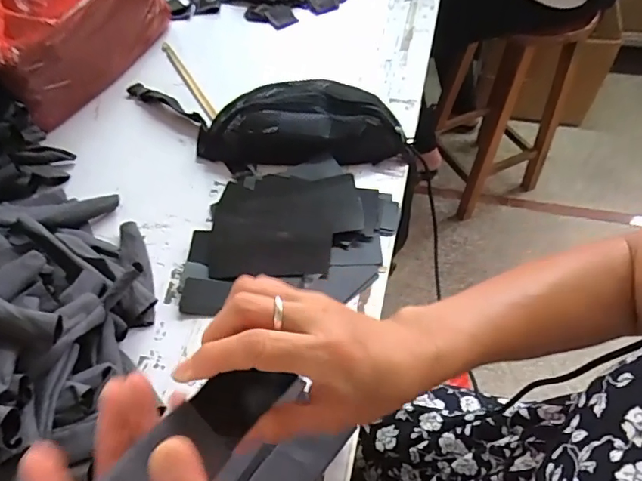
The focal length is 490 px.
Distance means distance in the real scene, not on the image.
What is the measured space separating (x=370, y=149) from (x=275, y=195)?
0.164 m

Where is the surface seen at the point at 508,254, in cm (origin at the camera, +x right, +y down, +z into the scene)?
(58.4, 4.5, 158.4)

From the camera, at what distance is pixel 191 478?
0.214m

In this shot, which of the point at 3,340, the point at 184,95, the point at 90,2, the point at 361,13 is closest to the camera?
the point at 3,340

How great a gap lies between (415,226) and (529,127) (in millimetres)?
678

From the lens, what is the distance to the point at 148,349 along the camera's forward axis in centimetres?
55.5

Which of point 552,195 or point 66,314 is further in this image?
point 552,195

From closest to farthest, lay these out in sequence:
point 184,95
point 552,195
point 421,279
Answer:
point 184,95 < point 421,279 < point 552,195

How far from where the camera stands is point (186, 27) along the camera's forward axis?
3.196 feet

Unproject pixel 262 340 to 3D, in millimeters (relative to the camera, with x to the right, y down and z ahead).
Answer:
(-31, 51, 246)

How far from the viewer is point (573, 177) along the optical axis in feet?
5.997

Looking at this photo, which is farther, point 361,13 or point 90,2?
point 361,13

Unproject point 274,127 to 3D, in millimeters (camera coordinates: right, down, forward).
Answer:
(-68, -159, 695)

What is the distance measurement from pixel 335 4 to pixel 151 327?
2.381 feet

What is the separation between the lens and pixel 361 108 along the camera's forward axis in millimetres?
702

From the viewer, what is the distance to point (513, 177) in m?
1.717

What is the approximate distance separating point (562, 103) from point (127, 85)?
1390mm

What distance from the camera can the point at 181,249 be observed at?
639 mm

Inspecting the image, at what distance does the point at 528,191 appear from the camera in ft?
5.525

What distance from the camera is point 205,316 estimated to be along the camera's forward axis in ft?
1.886

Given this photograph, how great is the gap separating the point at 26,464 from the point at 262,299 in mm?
145

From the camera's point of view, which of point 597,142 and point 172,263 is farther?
point 597,142

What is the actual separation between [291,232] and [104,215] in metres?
0.269
